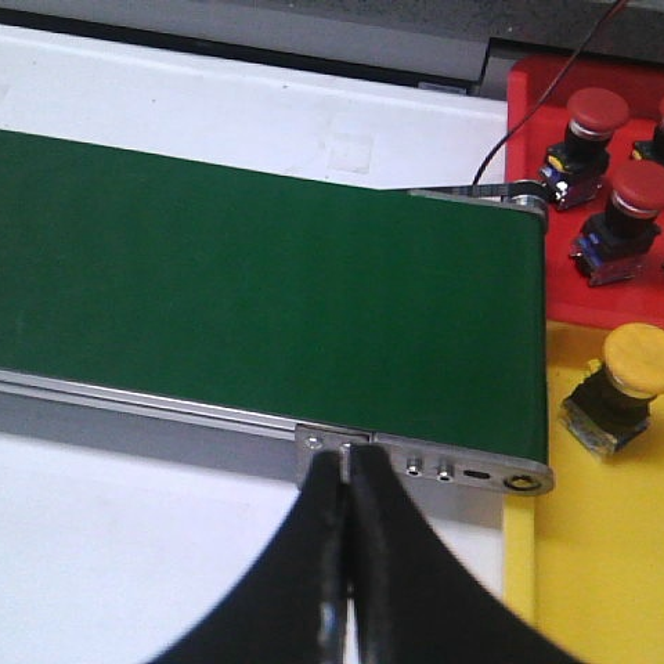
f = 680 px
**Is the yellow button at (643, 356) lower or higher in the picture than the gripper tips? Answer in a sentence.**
In the picture, the yellow button at (643, 356) appears higher than the gripper tips.

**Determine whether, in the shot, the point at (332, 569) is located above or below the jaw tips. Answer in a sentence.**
In the shot, the point at (332, 569) is below the jaw tips.

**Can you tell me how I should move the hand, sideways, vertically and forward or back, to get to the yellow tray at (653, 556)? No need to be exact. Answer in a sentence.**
The gripper-frame move from the fingertips to the yellow tray is 150 millimeters right, 157 millimeters down and 172 millimeters forward.

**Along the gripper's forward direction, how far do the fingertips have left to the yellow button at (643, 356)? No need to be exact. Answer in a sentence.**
Along where the gripper points, the separation between its tips and the yellow button at (643, 356) is 188 millimeters.

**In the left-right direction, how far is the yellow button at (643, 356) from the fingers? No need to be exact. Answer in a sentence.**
Lining my fingers up with the yellow button at (643, 356) takes a sideways move of 138 millimeters right.

